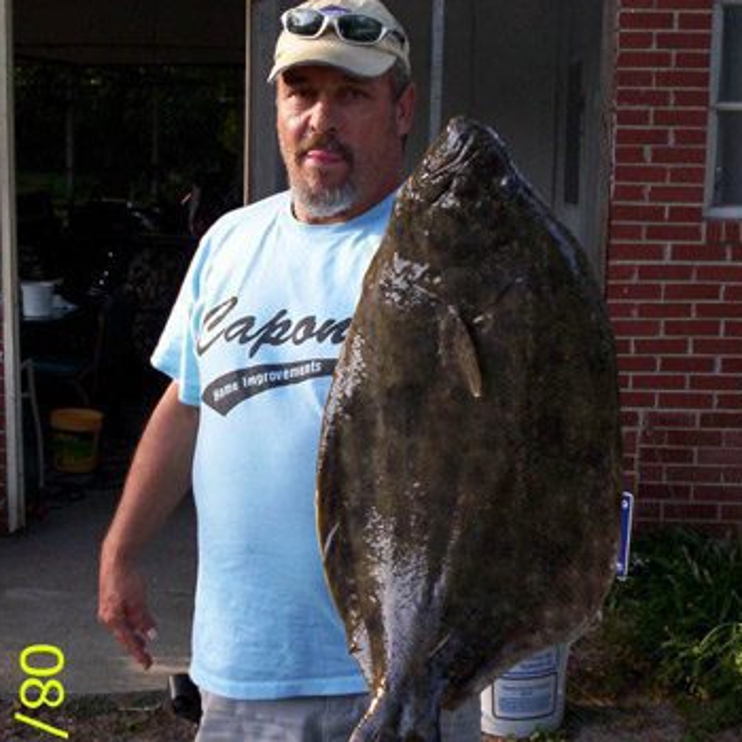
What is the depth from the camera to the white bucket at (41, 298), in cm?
844.5
